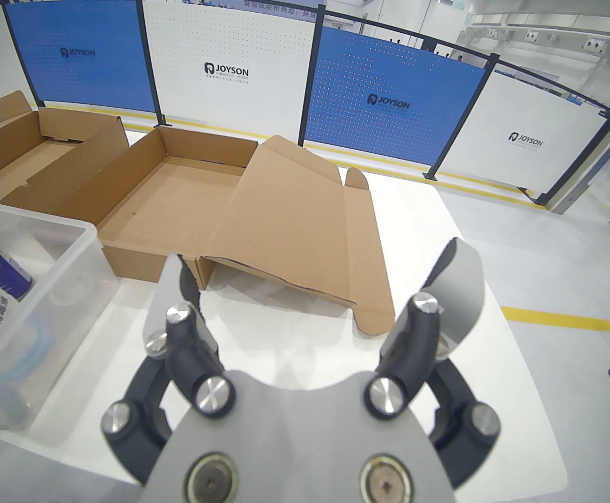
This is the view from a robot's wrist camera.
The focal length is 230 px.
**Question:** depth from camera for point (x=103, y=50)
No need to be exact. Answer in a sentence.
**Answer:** The camera is 1860 mm from point (x=103, y=50).

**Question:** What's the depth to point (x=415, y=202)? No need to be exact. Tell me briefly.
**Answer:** Roughly 531 mm.

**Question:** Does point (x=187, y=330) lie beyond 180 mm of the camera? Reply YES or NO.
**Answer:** NO

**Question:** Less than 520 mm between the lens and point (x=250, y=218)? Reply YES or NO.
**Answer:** YES

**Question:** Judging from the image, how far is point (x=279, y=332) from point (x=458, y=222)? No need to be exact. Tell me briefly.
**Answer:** Somewhere around 2115 mm.

